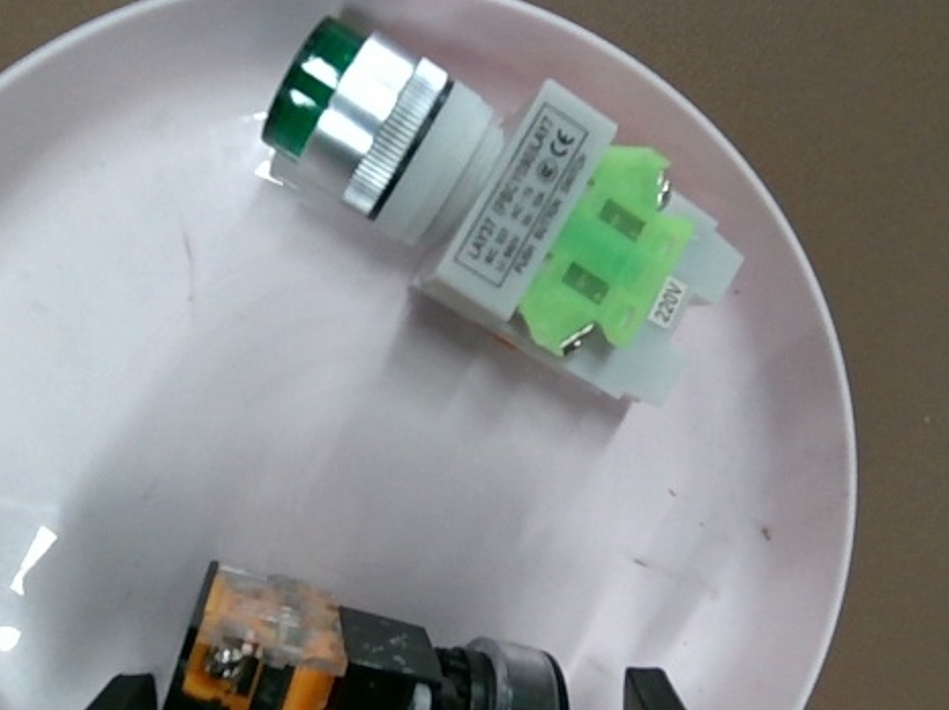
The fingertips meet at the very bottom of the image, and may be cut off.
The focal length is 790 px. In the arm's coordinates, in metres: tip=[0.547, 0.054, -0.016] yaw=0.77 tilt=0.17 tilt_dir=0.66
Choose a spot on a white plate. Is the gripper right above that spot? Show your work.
White plate: at (82, 336)
Spot straight below the gripper: (394, 689)
Offset right in the picture: about -0.054 m
Offset up in the picture: about 0.075 m
Picture right, in the arm's axes = (cos(yaw), sin(yaw)) = (cos(0.77), sin(0.77)) = (0.718, 0.696)
Picture up, in the arm's axes = (-sin(yaw), cos(yaw)) = (-0.696, 0.718)
Move = offset right * picture right + offset up * picture up = -0.054 * (0.718, 0.696) + 0.075 * (-0.696, 0.718) = (-0.091, 0.016) m
New position = tip + move = (0.547, 0.054) + (-0.091, 0.016) = (0.456, 0.070) m
Distance to move = sqrt((-0.091)^2 + 0.016^2) = 0.092 m
Lined up (within 0.02 m)? 0.092 >= 0.02, so no
